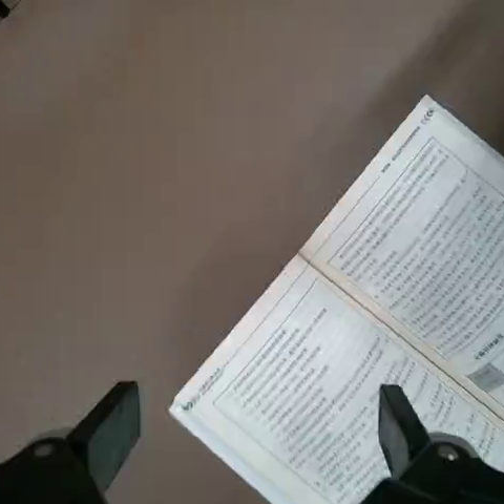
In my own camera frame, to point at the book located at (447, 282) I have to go up.
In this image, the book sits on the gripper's right.
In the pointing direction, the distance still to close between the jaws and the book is 0.16 m.
